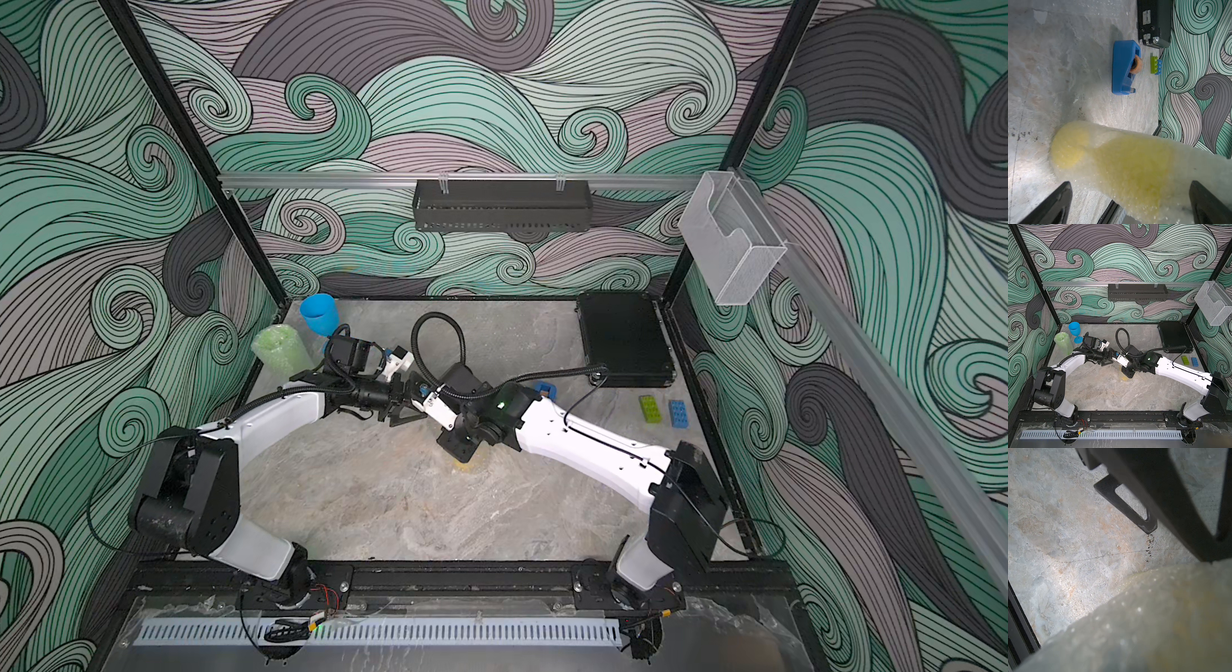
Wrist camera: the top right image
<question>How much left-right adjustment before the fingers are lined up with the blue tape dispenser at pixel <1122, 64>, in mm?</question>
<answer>19 millimetres to the left.</answer>
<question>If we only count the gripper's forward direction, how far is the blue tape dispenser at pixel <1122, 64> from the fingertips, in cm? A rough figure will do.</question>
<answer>25 centimetres.</answer>
